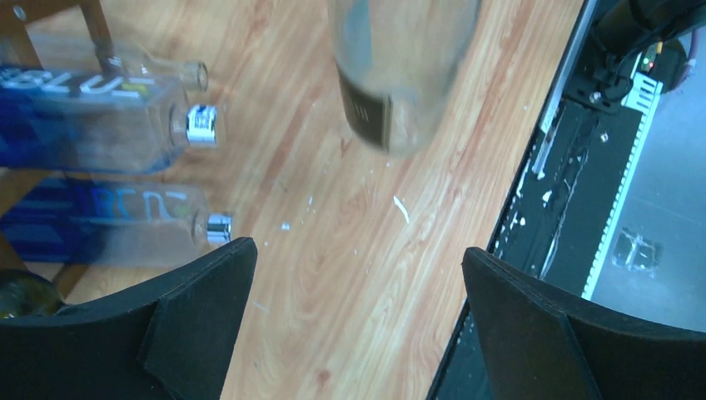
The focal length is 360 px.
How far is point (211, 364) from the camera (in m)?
0.11
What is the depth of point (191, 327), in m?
0.10
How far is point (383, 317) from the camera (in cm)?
40.9
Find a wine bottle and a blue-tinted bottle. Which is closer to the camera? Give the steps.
Wine bottle: pixel (30, 297), depth ≈ 23.9 cm
Blue-tinted bottle: pixel (121, 224), depth ≈ 31.7 cm
Comparison: 23.9 < 31.7
Closer: wine bottle
